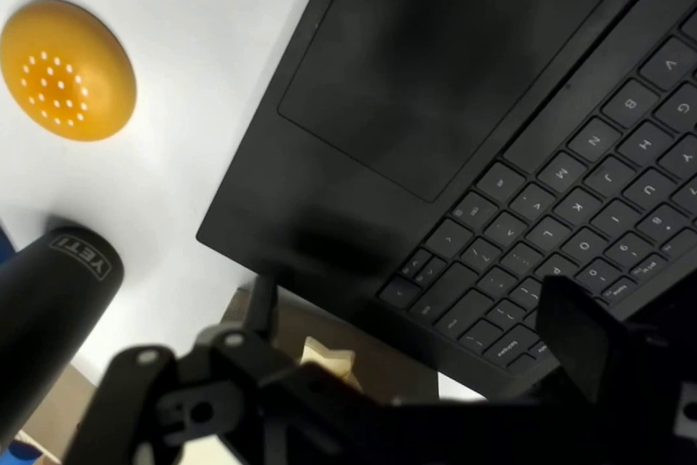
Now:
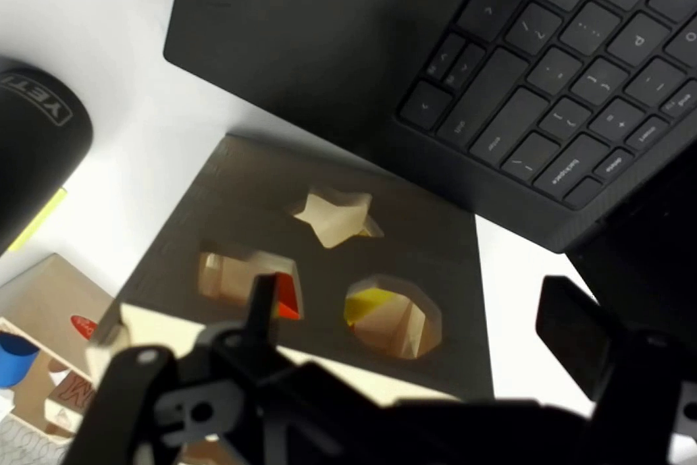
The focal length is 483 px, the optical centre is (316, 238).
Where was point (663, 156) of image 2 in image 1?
hidden
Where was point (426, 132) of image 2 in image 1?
[400, 310]
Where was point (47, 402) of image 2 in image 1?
out of view
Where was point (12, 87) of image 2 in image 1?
[67, 249]
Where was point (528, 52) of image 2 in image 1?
[477, 267]
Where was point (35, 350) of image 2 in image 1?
[39, 454]
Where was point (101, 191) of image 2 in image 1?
[120, 320]
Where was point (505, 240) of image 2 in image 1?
[462, 393]
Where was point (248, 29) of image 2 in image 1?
[265, 227]
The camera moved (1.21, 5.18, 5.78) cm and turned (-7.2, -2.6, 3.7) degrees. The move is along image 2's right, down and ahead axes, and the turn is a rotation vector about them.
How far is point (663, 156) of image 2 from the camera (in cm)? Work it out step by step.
Match in image 1: hidden, so can't triangulate
Depth by eye ≈ 21.1 cm
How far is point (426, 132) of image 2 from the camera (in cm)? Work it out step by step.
Match in image 1: (400, 310)
Lens distortion: small
With the camera's turn undone = (400, 310) rotated by (7.2, 2.6, -3.7) degrees = (424, 243)
Shift in y = 243 - 132 = 111 px
Pixels from centre = 243 - 238 = 5 px
Depth = (focal length · move down - pixels from centre · move ahead) / shift = (483 · 5.18 - 5 · 5.78) / 111 = (2501.94 - 28.9) / 111 = 2473.04 / 111 = 22.3 cm
